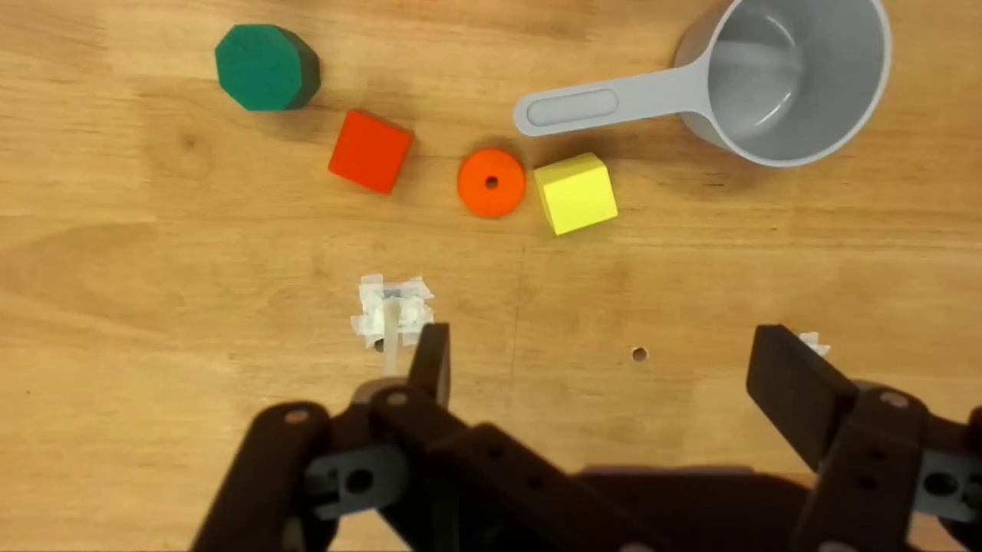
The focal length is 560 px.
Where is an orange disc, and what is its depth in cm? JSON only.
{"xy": [492, 185], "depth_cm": 30.9}
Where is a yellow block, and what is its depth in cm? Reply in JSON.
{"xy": [576, 194], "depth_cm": 28.9}
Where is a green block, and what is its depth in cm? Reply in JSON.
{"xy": [261, 67], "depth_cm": 25.1}
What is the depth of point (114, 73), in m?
0.281
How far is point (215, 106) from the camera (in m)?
0.290
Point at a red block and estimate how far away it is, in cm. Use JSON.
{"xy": [370, 151], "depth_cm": 27.4}
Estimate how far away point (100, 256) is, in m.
0.307
